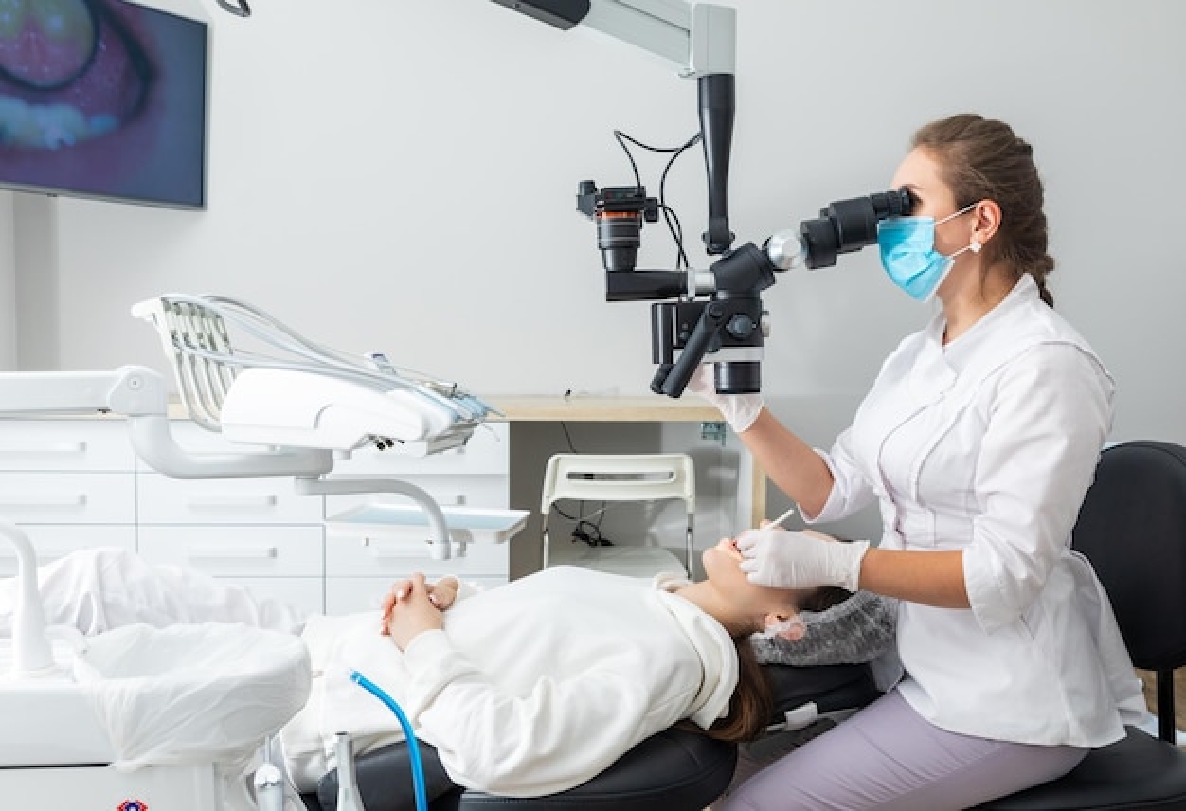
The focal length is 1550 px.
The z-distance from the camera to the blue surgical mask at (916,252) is 2143mm.
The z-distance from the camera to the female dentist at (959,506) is 2097mm.
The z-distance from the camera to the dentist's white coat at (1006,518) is 1963mm.
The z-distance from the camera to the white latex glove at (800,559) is 2020mm.
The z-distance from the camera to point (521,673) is 2026mm.
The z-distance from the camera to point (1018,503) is 1953mm.
